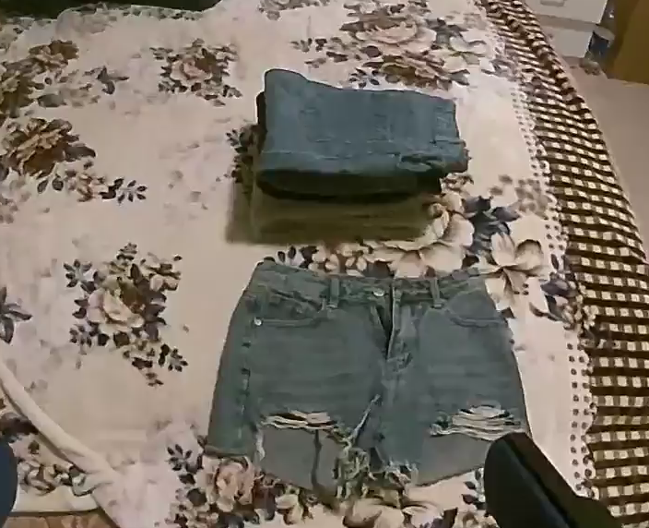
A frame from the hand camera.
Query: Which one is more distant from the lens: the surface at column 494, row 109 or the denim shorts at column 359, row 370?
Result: surface at column 494, row 109
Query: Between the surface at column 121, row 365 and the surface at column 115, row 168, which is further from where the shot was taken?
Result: surface at column 115, row 168
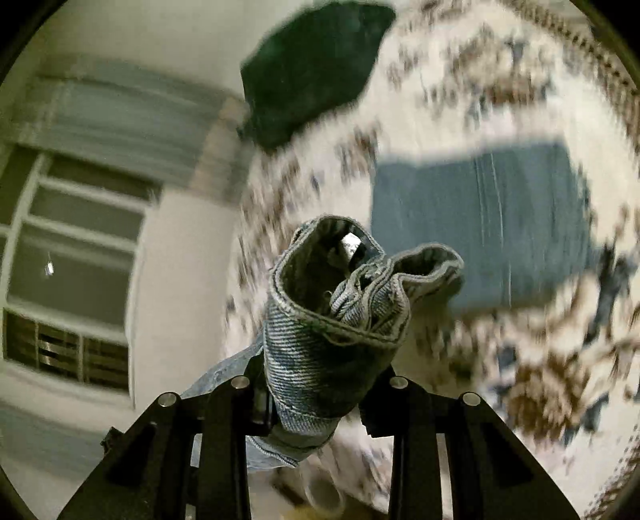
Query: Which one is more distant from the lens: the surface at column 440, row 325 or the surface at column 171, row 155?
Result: surface at column 171, row 155
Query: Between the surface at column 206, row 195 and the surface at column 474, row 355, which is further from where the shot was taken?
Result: surface at column 206, row 195
